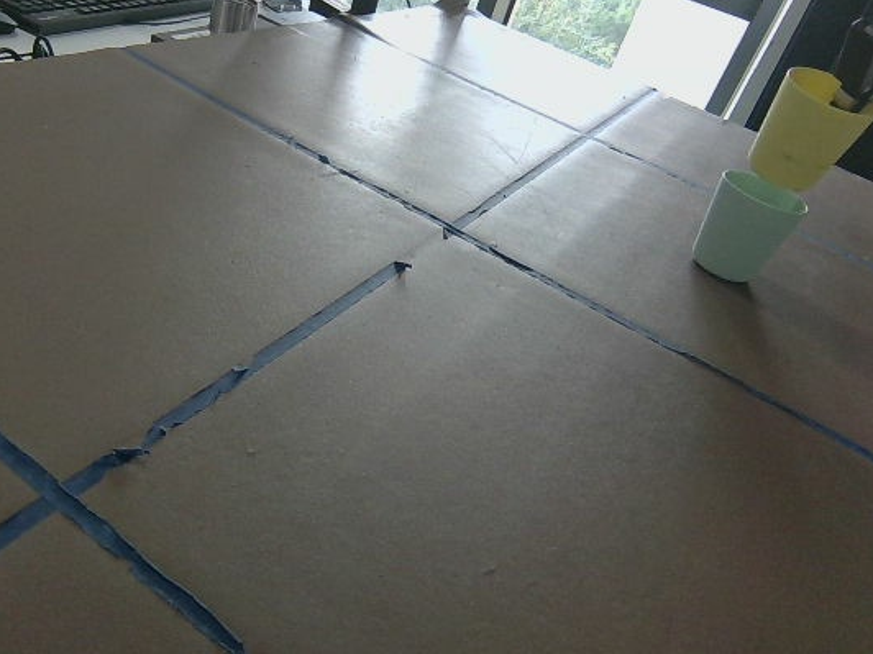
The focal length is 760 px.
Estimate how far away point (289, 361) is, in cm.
44.3
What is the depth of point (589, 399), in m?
0.491
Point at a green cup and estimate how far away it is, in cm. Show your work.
Pixel: (750, 218)
Opposite edges: (724, 279), (769, 182)
Apparent span = √((769 − 724)² + (279 − 182)²) = 107 px
Real span ≈ 9.9 cm
Depth = focal length × real span ÷ apparent span = 760 × 9.9 ÷ 107 = 70.3 cm
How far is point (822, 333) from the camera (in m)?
0.666
